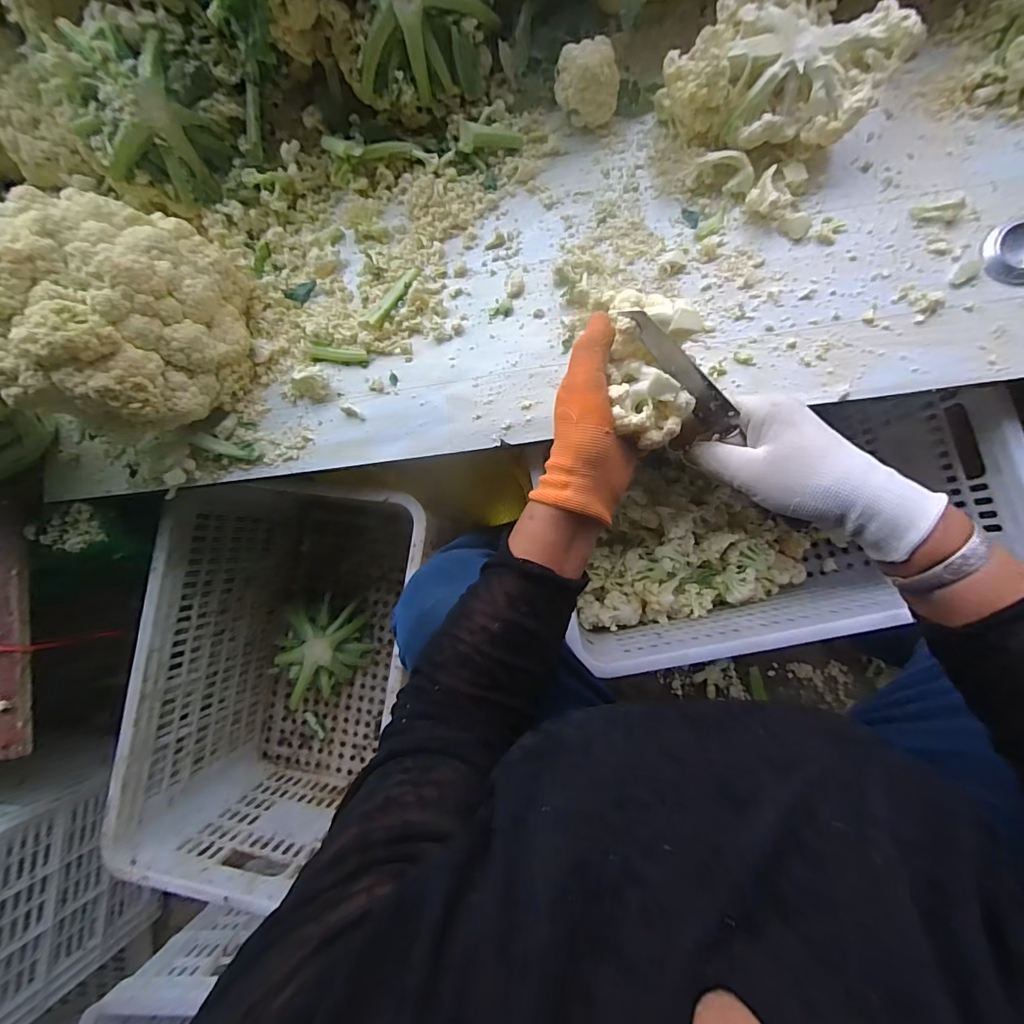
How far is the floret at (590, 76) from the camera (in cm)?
49.8
